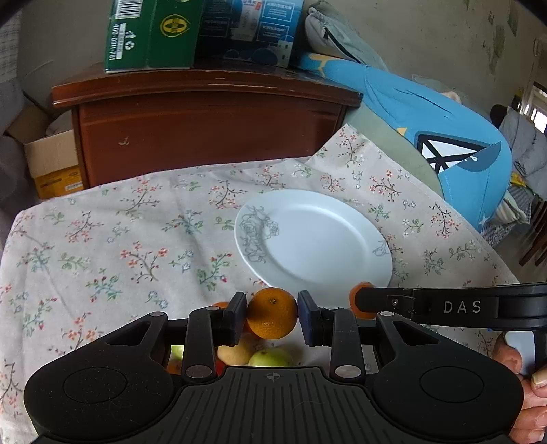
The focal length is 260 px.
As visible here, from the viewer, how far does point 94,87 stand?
205mm

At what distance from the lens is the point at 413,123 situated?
1.083ft

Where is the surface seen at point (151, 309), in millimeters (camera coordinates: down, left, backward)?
(68, 113, -210)

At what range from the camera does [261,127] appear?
1.249 feet

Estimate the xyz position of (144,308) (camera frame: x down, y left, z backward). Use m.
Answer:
(0.068, 0.121, -0.209)

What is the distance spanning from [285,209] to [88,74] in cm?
35.4

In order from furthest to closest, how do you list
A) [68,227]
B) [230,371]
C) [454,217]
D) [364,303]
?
[454,217] → [68,227] → [364,303] → [230,371]

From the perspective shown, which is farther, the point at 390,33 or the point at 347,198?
the point at 390,33

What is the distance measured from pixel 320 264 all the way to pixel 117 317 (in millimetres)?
225

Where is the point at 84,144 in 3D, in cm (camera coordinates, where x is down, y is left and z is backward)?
(-12.4, 25.8, -25.8)

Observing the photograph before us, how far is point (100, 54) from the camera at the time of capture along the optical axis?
421mm

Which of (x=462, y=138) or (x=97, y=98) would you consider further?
(x=462, y=138)

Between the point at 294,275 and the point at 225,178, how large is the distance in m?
0.188

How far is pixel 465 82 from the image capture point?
100.4 cm

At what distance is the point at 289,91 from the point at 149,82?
20.1 cm

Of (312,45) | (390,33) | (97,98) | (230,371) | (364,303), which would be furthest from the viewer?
(390,33)

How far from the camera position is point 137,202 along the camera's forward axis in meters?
0.308

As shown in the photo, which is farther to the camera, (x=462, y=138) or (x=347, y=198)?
(x=347, y=198)

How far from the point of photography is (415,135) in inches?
13.07

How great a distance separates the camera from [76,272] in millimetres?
211

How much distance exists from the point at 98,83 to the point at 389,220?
465mm

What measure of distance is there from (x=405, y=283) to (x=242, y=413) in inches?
12.11

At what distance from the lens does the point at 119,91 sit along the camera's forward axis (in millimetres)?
226
